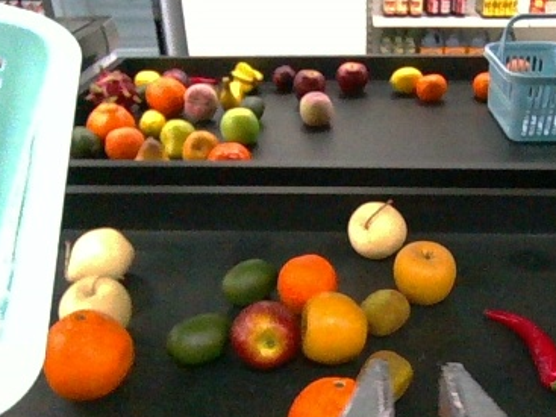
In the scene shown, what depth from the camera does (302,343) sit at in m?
0.740

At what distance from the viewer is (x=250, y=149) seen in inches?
53.83

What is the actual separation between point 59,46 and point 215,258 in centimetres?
55.8

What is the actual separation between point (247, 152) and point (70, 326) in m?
0.613

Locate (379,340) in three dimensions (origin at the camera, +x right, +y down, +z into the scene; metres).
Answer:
(0.131, 0.170, 0.761)

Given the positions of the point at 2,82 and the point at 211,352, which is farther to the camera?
the point at 211,352

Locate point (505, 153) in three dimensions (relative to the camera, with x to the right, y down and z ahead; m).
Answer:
(0.496, -0.120, 1.275)

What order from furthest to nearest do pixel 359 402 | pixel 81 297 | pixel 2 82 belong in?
pixel 81 297
pixel 2 82
pixel 359 402

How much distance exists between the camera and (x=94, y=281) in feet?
2.685

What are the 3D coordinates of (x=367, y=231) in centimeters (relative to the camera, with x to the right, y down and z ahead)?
(13.9, 3.6, 92.4)

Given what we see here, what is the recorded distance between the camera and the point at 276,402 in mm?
678

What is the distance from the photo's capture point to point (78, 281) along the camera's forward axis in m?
0.894

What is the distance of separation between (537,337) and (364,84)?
109.6cm

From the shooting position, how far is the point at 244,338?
2.379ft

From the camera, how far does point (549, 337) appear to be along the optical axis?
0.736m

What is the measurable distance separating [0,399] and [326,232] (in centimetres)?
76.7

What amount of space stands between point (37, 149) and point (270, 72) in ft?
4.872

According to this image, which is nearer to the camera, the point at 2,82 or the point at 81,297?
the point at 2,82

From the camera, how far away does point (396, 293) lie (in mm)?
782

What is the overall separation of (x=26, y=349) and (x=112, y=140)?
100.5 centimetres

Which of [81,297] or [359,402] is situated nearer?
[359,402]

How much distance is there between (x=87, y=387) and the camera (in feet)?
2.235

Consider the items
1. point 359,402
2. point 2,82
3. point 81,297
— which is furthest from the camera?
point 81,297
